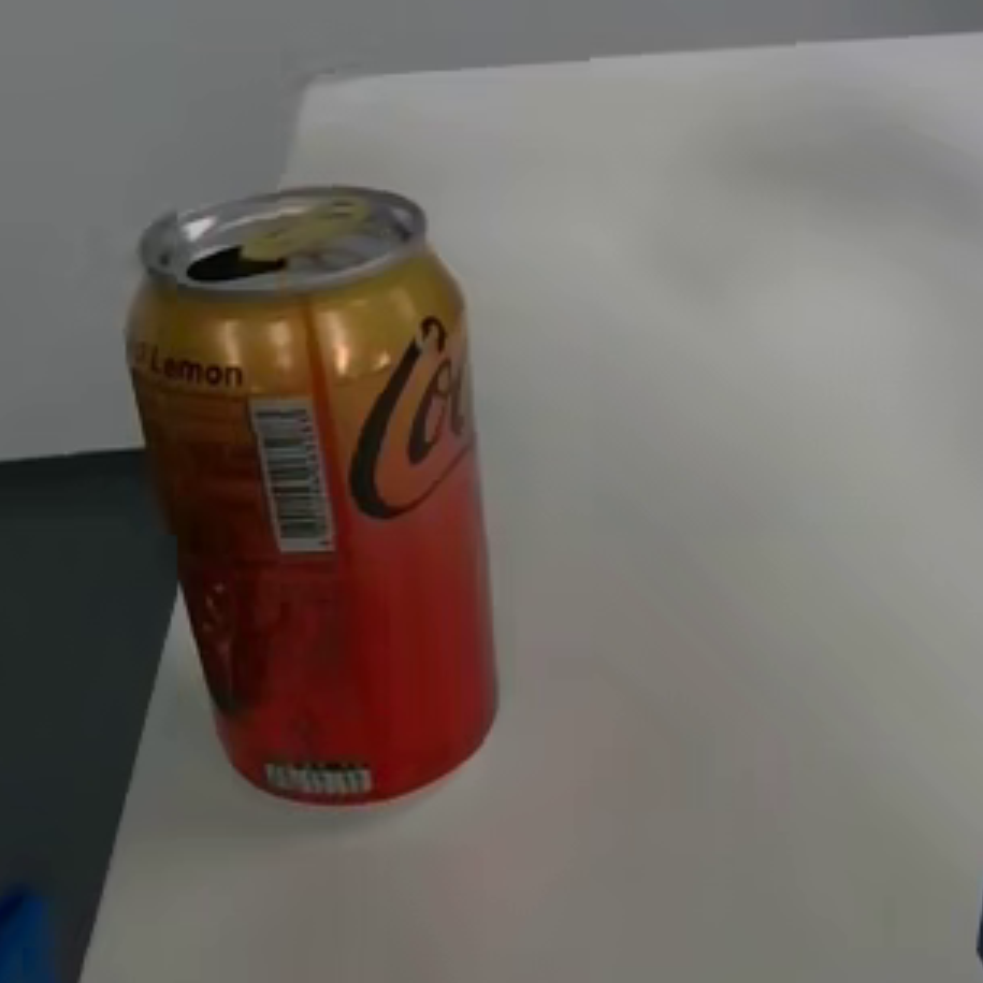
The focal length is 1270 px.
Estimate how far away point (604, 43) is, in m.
1.714
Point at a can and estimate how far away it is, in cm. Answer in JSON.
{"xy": [304, 410], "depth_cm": 21.9}
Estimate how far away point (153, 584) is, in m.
1.750
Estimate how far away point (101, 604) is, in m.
1.712
